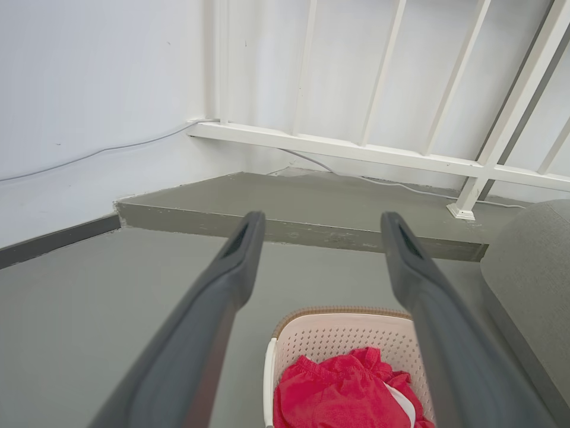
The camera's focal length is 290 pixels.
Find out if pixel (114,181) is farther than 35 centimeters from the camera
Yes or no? yes
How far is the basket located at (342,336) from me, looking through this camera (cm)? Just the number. 51.7
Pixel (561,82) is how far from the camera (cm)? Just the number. 80.6
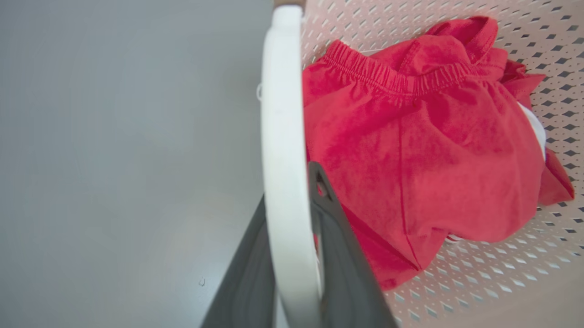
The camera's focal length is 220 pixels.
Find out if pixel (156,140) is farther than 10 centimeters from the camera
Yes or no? yes
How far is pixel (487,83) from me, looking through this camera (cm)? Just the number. 14.8
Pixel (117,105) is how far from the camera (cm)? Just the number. 22.6
